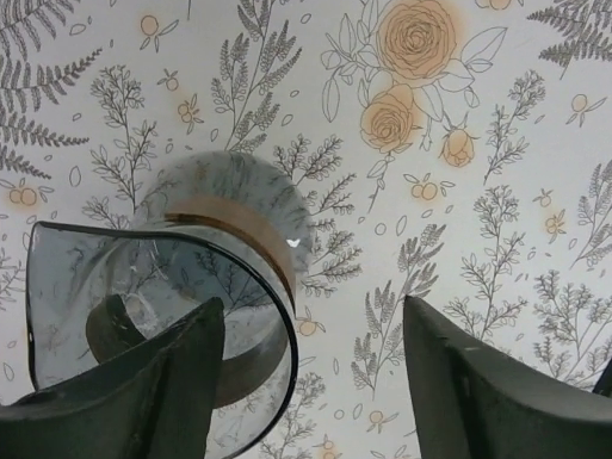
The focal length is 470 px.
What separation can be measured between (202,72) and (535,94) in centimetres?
16.6

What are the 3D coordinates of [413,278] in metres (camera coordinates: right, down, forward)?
(0.060, 0.027, 0.258)

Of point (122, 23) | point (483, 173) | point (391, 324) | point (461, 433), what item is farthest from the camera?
point (391, 324)

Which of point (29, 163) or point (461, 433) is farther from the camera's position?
point (29, 163)

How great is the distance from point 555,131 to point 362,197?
10.6cm

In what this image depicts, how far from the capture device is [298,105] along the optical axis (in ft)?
0.768

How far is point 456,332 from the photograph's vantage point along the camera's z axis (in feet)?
0.365

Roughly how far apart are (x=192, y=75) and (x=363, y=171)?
0.315 ft

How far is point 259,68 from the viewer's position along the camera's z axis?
9.03 inches

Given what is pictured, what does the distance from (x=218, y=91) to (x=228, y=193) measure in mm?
51

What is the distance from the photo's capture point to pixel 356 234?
25.1cm

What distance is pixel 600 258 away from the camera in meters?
0.257

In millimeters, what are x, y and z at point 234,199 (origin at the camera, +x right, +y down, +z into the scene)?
(-37, -15, 244)

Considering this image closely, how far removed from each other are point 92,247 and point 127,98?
0.133 m

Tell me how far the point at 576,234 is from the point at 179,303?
0.222 m

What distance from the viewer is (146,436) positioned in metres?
0.078

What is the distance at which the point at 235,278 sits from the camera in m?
0.254

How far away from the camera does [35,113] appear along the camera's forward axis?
233 millimetres

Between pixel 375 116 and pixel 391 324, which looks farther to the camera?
pixel 391 324

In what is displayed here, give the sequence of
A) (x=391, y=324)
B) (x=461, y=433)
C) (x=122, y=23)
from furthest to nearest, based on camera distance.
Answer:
(x=391, y=324) → (x=122, y=23) → (x=461, y=433)

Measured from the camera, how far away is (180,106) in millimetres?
233

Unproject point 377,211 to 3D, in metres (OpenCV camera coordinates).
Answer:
(0.038, -0.009, 0.248)

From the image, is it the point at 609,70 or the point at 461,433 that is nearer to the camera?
the point at 461,433
